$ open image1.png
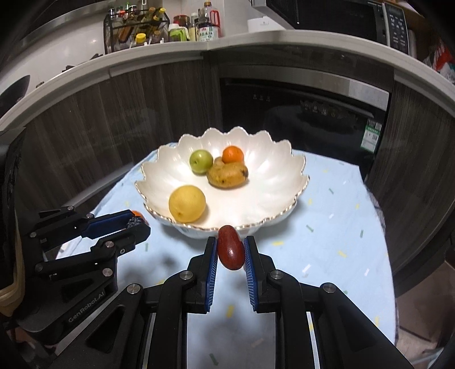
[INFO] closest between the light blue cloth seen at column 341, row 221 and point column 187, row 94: The light blue cloth seen at column 341, row 221
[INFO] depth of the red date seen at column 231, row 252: 10.7 cm
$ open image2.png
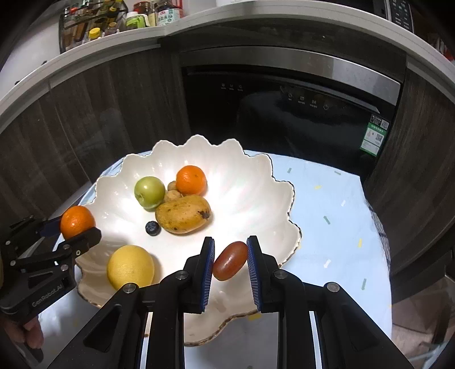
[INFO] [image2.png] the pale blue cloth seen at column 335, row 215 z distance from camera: 23.4 cm
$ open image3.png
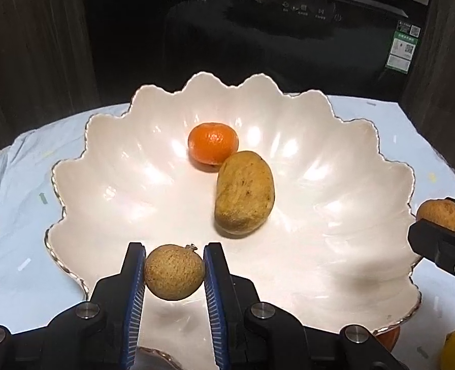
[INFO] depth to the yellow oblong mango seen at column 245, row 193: 24.3 cm
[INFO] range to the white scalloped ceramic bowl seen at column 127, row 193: 25.4 cm
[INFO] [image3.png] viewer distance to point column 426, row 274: 24.4 cm
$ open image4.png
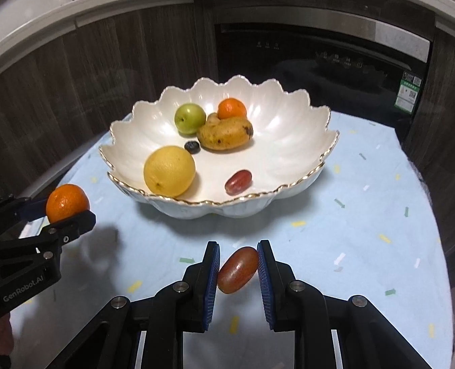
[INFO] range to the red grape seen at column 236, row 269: 10.4 cm
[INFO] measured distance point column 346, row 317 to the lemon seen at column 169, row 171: 17.9 cm
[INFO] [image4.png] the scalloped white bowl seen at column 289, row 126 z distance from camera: 28.7 cm
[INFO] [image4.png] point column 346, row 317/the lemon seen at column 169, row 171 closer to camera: Point column 346, row 317
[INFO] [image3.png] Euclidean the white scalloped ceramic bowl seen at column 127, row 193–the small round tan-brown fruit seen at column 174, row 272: 16.5 cm
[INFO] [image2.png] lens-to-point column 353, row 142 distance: 29.5 cm
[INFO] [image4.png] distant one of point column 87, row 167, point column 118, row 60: Point column 118, row 60
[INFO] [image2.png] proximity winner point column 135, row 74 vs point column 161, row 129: Point column 135, row 74
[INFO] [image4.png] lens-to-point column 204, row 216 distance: 21.4 cm
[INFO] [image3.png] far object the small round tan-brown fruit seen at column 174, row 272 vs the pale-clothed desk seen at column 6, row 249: The pale-clothed desk
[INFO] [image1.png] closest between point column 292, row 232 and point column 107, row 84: Point column 292, row 232
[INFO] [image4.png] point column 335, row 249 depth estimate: 17.0 cm
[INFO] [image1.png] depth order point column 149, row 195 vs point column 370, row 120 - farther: Point column 370, row 120
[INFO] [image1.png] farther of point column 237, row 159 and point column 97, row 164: Point column 97, row 164
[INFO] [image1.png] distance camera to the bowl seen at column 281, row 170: 31.9 cm
